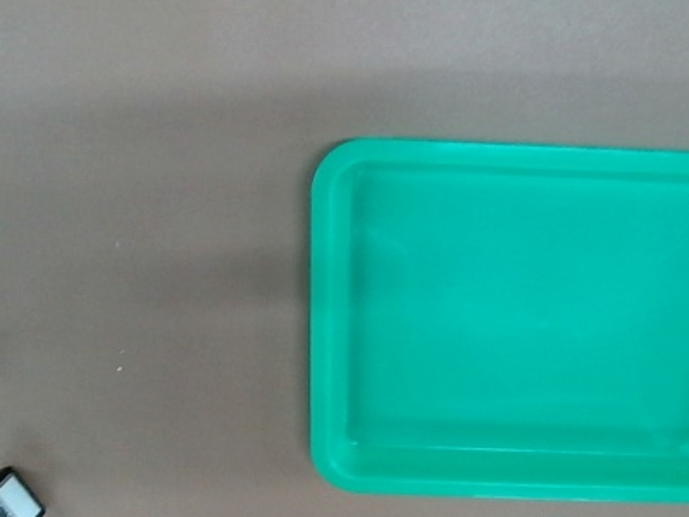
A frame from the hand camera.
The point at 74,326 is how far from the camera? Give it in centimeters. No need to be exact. 50 cm
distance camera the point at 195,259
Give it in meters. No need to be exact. 0.48 m
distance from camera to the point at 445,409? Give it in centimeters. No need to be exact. 50 cm
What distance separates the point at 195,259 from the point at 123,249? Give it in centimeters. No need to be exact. 5 cm
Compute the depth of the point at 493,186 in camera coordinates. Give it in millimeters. 452 mm
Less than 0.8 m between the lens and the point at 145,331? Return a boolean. true
